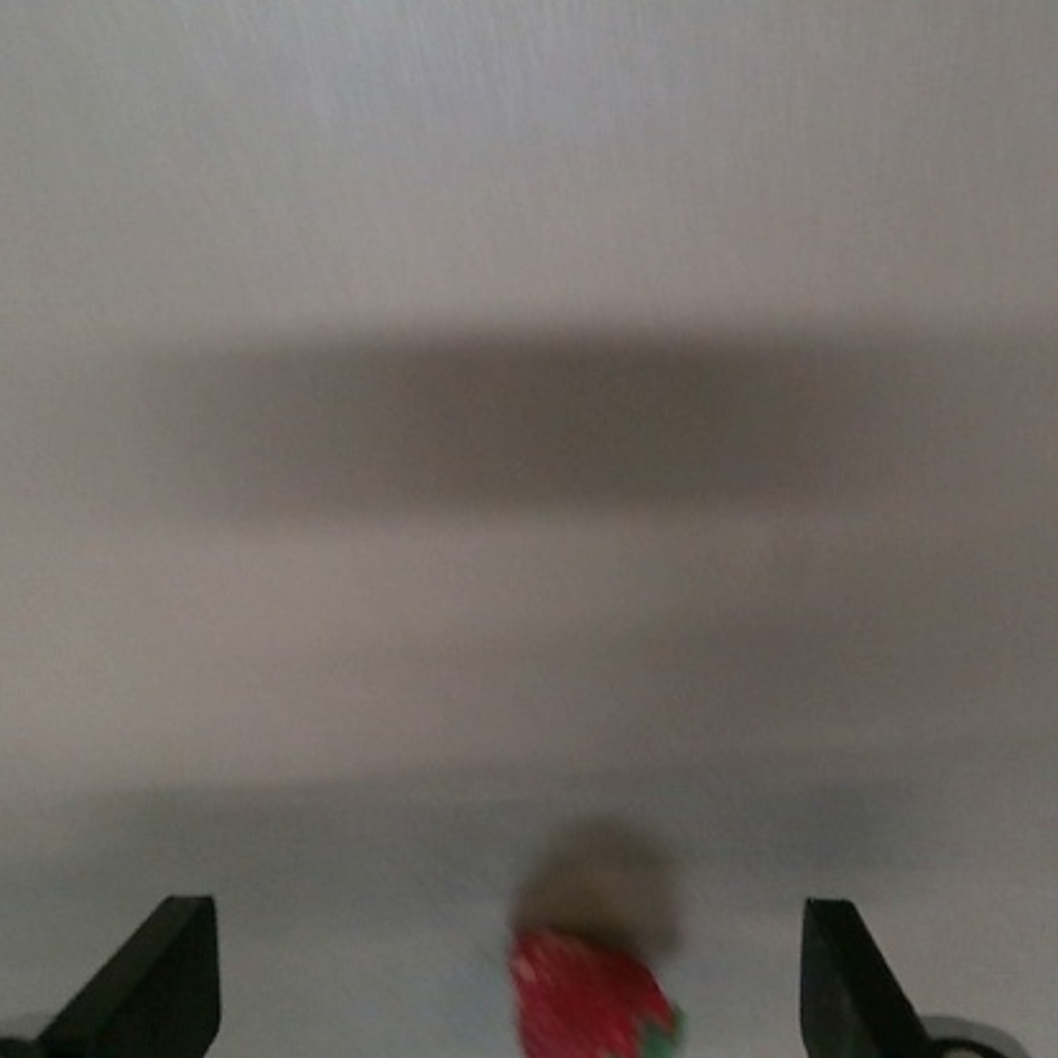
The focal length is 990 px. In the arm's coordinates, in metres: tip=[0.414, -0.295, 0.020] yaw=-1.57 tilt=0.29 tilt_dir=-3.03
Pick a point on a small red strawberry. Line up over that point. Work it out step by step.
Small red strawberry: at (597, 1018)
Spot straight below the gripper: (514, 825)
Error right in the image ≈ 0.014 m
Error up in the image ≈ -0.023 m
Image right, in the arm's axes = (cos(yaw), sin(yaw)) = (cos(-1.57), sin(-1.57)) = (0.001, -1.000)
Image up, in the arm's axes = (-sin(yaw), cos(yaw)) = (1.000, 0.001)
Move = error right × image right + error up × image up = 0.014 × (0.001, -1.000) + (-0.023) × (1.000, 0.001) = (-0.023, -0.014) m
New position = tip + move = (0.414, -0.295) + (-0.023, -0.014) = (0.391, -0.309) m
Length of the move = √((-0.023)² + (-0.014)²) = 0.027 m
Lined up before the move (within 0.02 m)? 0.027 ≥ 0.02, so no
